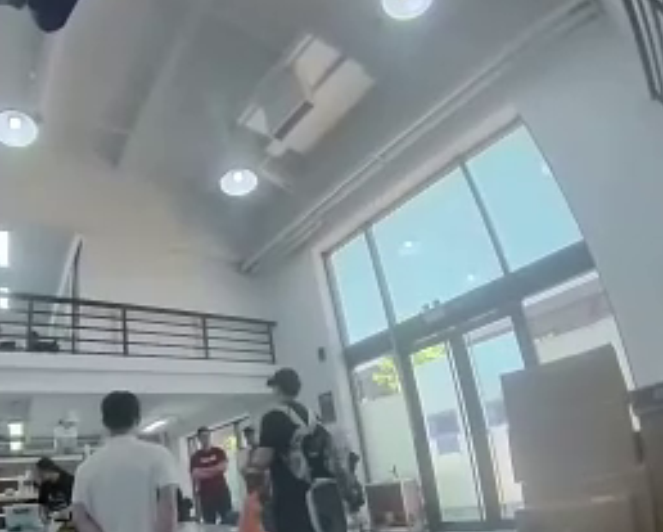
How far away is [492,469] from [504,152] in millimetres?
3530

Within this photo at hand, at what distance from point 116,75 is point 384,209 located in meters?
3.79

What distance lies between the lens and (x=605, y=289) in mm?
3327

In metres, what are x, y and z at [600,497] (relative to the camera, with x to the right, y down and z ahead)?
(1.583, 1.163, 1.754)

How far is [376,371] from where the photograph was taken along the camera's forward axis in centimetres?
512.4

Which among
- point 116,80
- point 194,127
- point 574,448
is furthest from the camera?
point 194,127

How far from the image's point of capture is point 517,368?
396.0 centimetres

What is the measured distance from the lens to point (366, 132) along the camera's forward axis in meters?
5.12

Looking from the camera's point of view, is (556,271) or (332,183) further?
(332,183)

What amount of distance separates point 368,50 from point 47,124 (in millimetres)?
3951

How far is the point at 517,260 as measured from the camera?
4.19 metres

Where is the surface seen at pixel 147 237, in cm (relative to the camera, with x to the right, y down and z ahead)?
(-258.6, -49.9, 520.2)

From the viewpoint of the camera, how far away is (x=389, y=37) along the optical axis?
4358 millimetres

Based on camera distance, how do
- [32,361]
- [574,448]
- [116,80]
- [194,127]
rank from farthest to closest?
[194,127] > [116,80] > [32,361] > [574,448]

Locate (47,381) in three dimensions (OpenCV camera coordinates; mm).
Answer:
(-3268, 1192, 3533)

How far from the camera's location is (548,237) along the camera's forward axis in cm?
399.6

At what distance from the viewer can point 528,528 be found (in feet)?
6.09

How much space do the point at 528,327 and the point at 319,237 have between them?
3218mm

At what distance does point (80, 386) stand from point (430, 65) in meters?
5.61

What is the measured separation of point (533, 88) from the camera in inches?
161.01

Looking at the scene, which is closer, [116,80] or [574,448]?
[574,448]

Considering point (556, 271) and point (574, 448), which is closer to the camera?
point (574, 448)

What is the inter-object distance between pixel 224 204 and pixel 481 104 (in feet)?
12.70
